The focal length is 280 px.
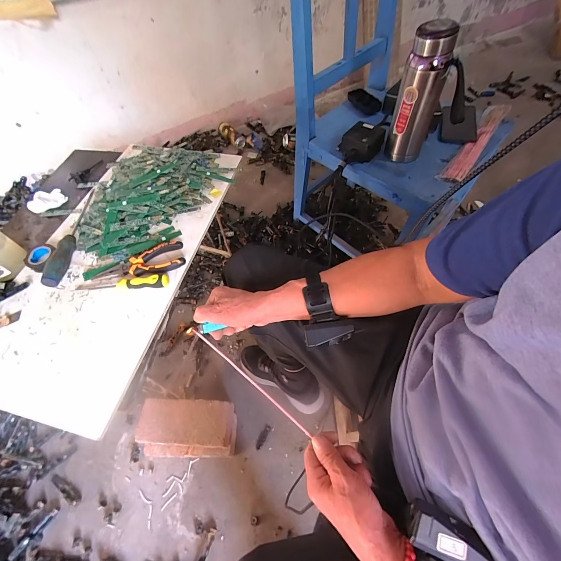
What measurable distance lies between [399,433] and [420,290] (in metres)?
0.173

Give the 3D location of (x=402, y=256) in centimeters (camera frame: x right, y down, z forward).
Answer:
(15.6, -3.1, 36.3)

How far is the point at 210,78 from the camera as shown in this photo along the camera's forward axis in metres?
1.080

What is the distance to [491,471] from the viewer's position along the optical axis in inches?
9.44

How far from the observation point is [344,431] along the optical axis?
706mm

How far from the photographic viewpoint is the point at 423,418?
0.295 m

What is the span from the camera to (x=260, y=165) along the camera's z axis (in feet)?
3.944

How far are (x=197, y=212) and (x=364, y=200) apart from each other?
70.5 cm

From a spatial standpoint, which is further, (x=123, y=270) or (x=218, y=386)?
(x=218, y=386)

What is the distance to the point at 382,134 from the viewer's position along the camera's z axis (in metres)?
0.619

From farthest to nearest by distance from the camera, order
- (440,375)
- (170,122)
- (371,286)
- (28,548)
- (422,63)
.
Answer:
(170,122)
(28,548)
(422,63)
(371,286)
(440,375)

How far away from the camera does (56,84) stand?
964 mm

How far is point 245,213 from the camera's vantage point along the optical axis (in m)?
1.128

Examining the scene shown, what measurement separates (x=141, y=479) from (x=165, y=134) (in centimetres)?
123.9

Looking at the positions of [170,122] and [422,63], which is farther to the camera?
[170,122]

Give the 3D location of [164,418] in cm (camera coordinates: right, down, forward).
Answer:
(-28.2, 33.4, 68.7)

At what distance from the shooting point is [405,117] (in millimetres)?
544

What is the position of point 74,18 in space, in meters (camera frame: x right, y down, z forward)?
(-0.620, -0.788, 0.852)

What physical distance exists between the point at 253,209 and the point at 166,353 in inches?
24.70

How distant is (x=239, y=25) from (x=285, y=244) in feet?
2.437

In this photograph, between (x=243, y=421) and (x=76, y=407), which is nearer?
(x=76, y=407)

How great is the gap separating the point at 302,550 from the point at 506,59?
1.855 meters

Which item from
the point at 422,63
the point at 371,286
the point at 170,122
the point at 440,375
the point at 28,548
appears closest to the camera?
the point at 440,375
